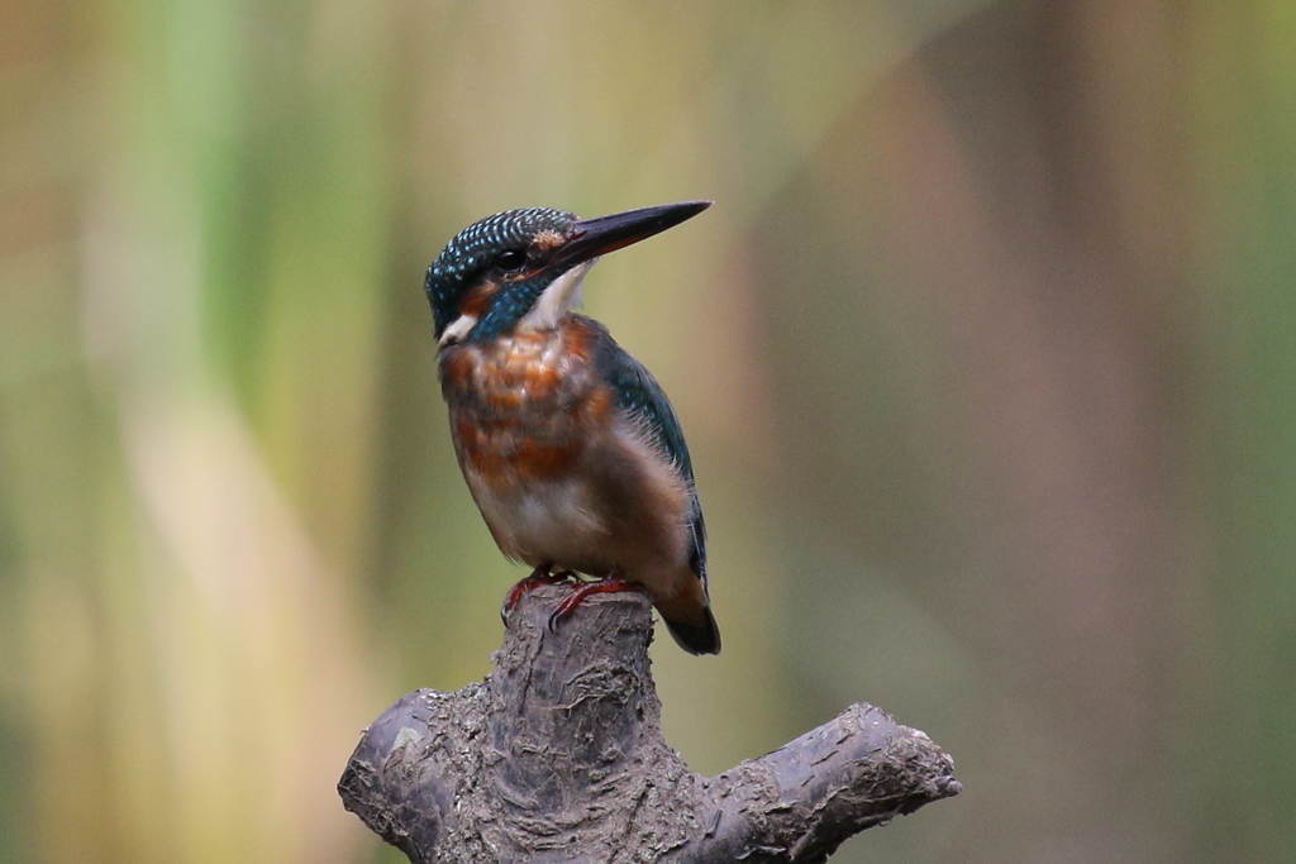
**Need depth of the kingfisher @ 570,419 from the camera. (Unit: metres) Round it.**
Somewhere near 0.42 m.

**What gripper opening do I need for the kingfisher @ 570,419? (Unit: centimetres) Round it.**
That'd be about 5 cm.

